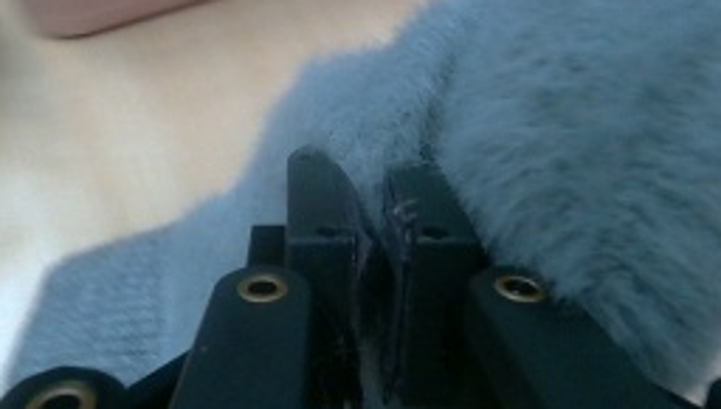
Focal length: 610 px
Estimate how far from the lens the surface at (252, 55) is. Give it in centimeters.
28.9 cm.
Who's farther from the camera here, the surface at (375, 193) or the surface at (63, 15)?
The surface at (63, 15).
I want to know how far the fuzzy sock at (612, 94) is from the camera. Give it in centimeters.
8.9 cm.
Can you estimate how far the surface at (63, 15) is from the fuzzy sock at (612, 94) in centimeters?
25.6 cm.
